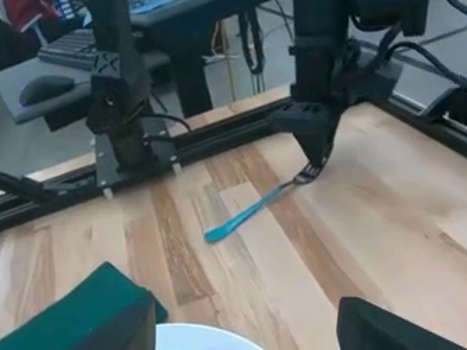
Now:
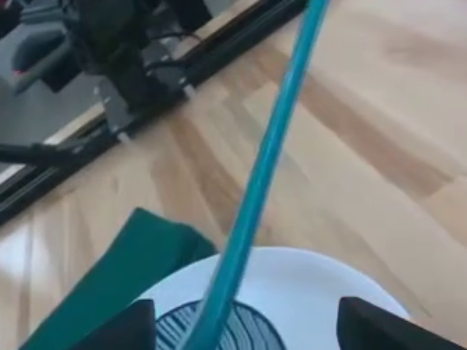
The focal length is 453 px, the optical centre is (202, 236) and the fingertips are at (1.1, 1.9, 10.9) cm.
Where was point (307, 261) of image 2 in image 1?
[245, 348]
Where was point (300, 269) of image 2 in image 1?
out of view
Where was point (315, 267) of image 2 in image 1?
out of view
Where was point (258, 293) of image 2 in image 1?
out of view
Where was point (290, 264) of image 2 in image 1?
[230, 346]
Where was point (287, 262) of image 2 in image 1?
[228, 345]
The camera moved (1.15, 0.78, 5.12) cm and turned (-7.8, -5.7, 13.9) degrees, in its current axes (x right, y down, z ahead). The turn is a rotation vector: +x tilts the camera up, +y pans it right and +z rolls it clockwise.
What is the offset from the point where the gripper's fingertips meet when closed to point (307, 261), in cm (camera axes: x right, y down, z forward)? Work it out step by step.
Same point in image 1: (245, 348)
Lens distortion: small
Without the rotation = (245, 348) rotated by (7.8, 5.7, -13.9) degrees = (307, 267)
Parallax in y = 267 − 261 = 6 px, too small to triangulate
Depth ≈ 30.6 cm
Right of the camera = (x − centre x) × depth / focal length = (307 − 202) × 30.6 / 453 = 7.1 cm
Down from the camera = (y − centre y) × depth / focal length = (261 − 236) × 30.6 / 453 = 1.7 cm
Offset = (right, down, depth) − fingertips = (7.1, 1.7, 30.6) − (1.1, 1.9, 10.9) = (6.0, -0.2, 19.7) cm
Would closing now pinch that exact spot? no
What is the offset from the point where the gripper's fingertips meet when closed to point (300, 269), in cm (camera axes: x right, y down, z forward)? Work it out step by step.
Same point in image 1: out of view, so can't triangulate
Depth ≈ 31.3 cm
Right of the camera = (x − centre x) × depth / focal length = (300 − 202) × 31.3 / 453 = 6.8 cm
Down from the camera = (y − centre y) × depth / focal length = (269 − 236) × 31.3 / 453 = 2.3 cm
Offset = (right, down, depth) − fingertips = (6.8, 2.3, 31.3) − (1.1, 1.9, 10.9) = (5.7, 0.4, 20.4) cm
Would closing now pinch that exact spot? no
